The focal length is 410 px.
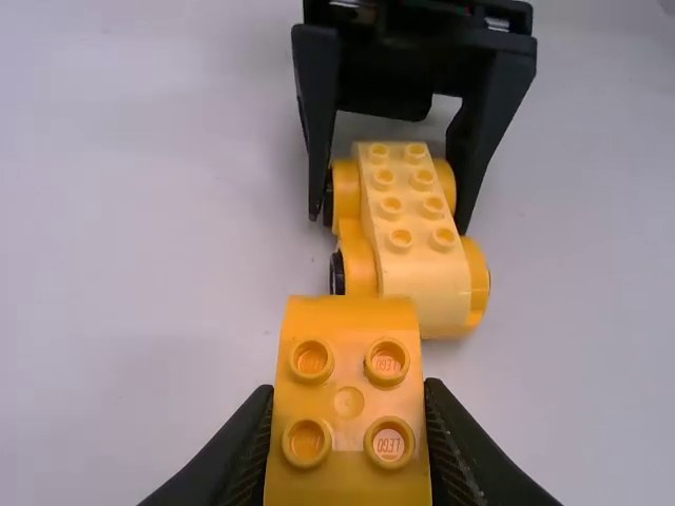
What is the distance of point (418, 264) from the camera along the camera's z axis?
146 mm

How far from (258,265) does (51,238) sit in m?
0.094

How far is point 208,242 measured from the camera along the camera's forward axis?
0.190m

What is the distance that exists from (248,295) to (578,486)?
0.479 ft

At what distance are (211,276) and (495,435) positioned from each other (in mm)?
132

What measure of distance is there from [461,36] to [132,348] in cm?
18.2

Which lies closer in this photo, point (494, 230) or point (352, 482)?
point (352, 482)

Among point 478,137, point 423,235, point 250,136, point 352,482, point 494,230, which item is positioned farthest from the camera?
point 250,136

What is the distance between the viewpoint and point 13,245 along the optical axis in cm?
18.0

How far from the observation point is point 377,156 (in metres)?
0.172

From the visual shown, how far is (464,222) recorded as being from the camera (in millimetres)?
184

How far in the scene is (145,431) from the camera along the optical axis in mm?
144

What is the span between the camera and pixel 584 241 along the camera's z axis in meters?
0.213

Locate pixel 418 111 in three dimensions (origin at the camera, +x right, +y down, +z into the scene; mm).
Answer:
(37, -76, 214)

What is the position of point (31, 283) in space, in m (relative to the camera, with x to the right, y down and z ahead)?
(-0.132, 0.011, 0.170)

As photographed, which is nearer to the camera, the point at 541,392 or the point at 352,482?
the point at 352,482

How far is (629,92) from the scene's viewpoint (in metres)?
0.297

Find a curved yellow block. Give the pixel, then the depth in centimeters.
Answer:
(349, 406), 8.8 centimeters
